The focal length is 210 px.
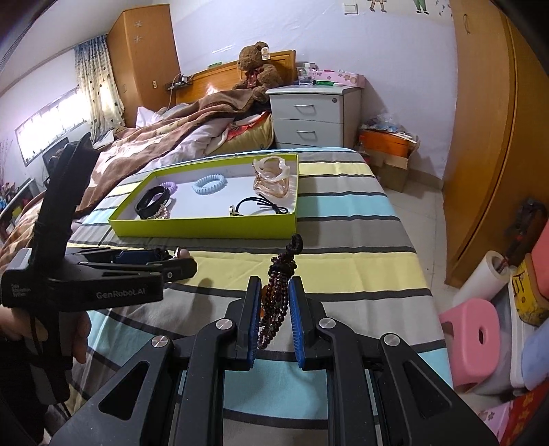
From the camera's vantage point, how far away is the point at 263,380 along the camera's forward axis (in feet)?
0.403

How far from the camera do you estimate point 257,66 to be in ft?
3.280

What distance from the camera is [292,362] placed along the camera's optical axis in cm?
13.1

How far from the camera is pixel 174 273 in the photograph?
163 millimetres

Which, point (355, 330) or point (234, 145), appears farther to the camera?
point (234, 145)

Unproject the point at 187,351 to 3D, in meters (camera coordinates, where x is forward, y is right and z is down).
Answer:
(0.065, -0.032, 0.045)

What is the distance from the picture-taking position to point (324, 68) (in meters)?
1.059

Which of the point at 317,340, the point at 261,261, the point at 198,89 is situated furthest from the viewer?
the point at 198,89

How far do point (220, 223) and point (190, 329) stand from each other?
0.112m

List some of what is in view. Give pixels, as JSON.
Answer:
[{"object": "dark beaded bracelet", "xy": [278, 292]}]

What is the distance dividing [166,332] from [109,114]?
2980 mm

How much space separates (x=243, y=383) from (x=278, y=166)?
265 mm

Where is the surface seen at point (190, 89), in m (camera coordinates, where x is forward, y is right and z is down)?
(1.675, -0.832, -1.431)

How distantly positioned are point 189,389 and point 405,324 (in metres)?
0.162

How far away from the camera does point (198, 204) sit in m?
0.294

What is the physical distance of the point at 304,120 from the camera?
94.4 centimetres

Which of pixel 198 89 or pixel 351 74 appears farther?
pixel 198 89

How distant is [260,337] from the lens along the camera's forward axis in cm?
10.9
